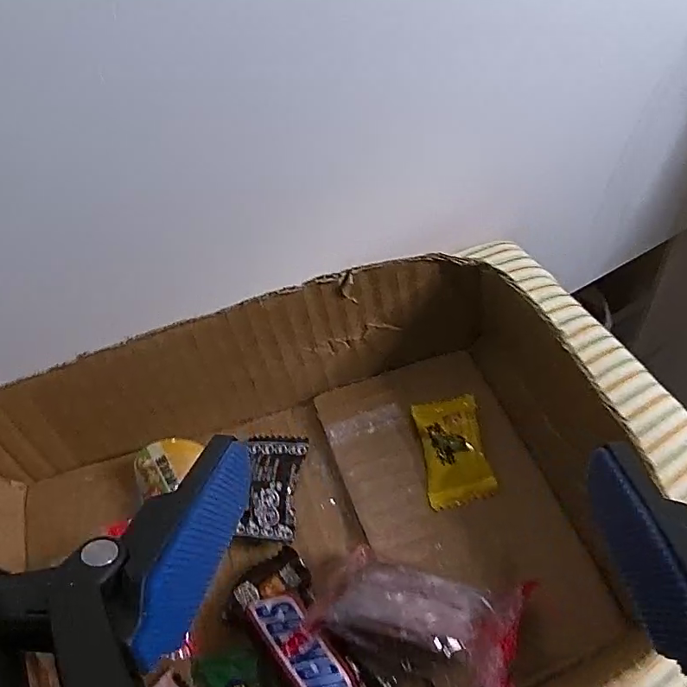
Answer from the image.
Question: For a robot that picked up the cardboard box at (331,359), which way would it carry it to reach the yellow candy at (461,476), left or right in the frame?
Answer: right

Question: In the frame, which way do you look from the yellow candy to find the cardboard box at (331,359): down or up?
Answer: up

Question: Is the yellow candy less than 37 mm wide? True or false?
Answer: true

